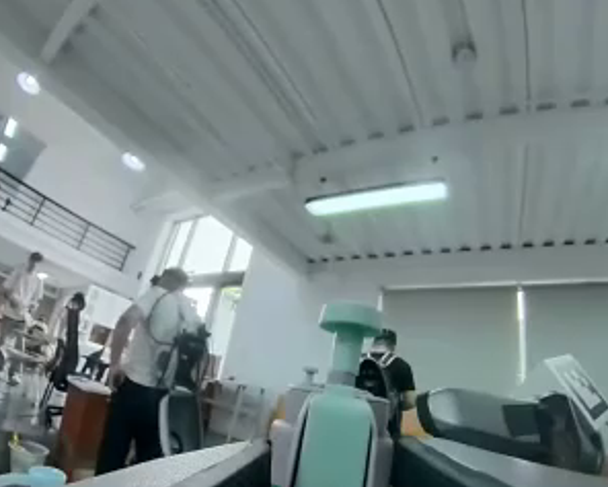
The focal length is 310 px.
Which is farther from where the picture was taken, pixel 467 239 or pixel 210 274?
pixel 210 274

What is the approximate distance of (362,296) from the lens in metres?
4.175

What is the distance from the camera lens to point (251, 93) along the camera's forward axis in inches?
89.80

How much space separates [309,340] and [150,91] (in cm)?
351.0

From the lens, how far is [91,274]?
23.014 ft

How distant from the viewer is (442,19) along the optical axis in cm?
150.3

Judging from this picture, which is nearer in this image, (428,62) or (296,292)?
(428,62)

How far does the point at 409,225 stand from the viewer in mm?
3437

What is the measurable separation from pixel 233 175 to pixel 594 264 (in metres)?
4.247

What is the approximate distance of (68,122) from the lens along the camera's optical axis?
6.380 meters

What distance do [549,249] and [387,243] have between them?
2045 millimetres

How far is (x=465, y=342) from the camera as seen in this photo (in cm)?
334.8

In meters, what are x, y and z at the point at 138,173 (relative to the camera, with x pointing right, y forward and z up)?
(-4.621, 8.251, 2.029)

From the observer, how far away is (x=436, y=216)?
319.2 cm

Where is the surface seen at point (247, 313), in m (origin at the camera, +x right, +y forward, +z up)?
(-0.949, 5.030, -1.149)

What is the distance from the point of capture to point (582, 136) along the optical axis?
1.654 m

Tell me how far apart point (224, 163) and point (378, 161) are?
1525mm

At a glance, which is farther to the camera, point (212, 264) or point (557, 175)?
point (212, 264)

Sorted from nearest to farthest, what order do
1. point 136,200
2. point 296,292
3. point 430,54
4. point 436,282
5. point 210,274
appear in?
point 430,54 → point 436,282 → point 296,292 → point 210,274 → point 136,200

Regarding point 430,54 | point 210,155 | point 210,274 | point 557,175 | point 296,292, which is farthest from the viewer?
point 210,274

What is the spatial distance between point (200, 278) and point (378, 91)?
5.112 meters

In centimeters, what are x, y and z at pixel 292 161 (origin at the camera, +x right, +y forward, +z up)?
(-10.6, 285.0, 75.9)

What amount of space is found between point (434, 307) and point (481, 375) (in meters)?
1.040
